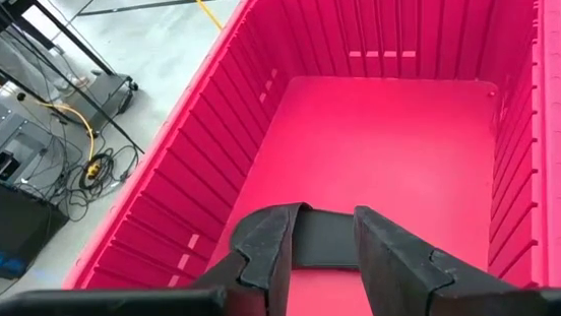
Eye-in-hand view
Where along the depth axis is point x=271, y=298, counting from the camera? Give it in centimetres.
Answer: I'd say 6.7 cm.
Can you estimate how far point x=364, y=121 is from point x=478, y=235? Give it in centimetres.
Answer: 26.1 cm or so.
Tell me whether point x=137, y=89 is closer to the camera than point x=136, y=143. Write 1 for yes and 0 for no.
Answer: 0
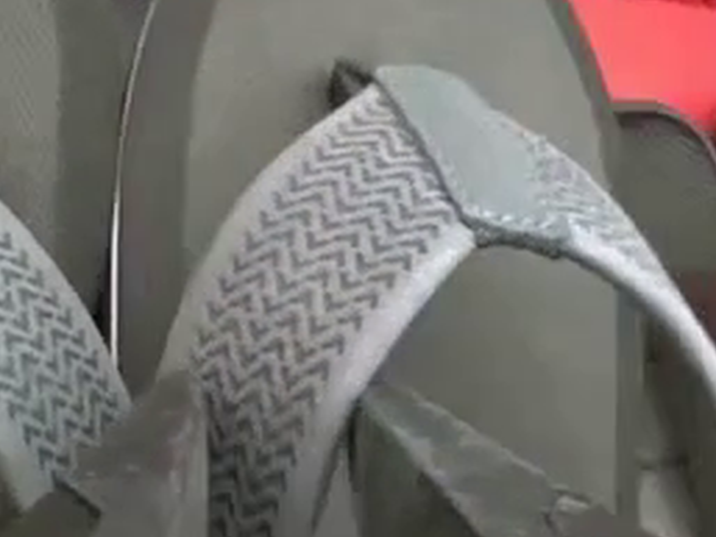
Where along the depth axis is point x=422, y=513, counting from the camera? Give it in centimetres.
Answer: I'd say 8.1 cm.
Can you estimate how far point x=391, y=524 is from point x=40, y=329? Give it in centimetres.
Answer: 5.5 cm or so.
Tell me whether point x=405, y=240 is closer to the camera than point x=185, y=162. Write 1 for yes and 0 for no.
Answer: 1
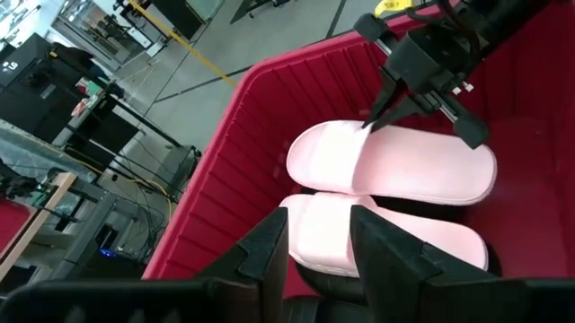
Where along the depth axis is point x=473, y=75, counting from the camera? Give it in centimetres.
Answer: I'd say 37.6 cm.
Can you estimate how far point x=494, y=45 is from point x=50, y=180? Give it in centimetres.
Answer: 289.9 cm or so.
Tell me whether point x=342, y=152 is closer to the camera than point x=494, y=45. Write 1 for yes and 0 for no.
Answer: 0
